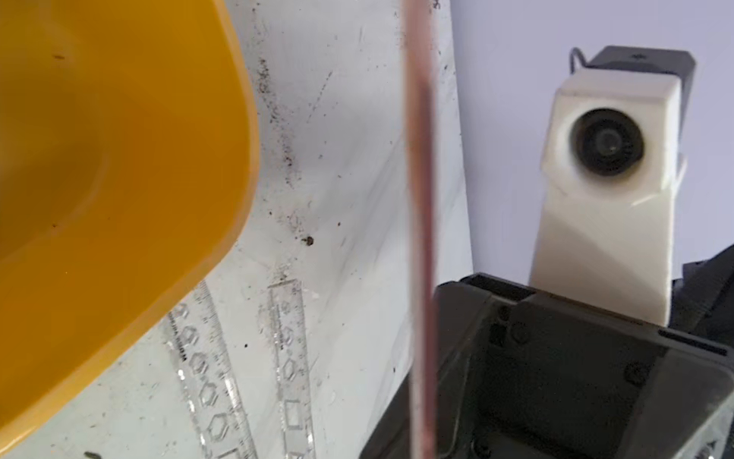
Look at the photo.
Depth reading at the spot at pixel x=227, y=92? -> 19.3 centimetres.
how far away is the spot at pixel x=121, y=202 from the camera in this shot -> 20.6 centimetres.
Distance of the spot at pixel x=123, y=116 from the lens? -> 20.9 centimetres.
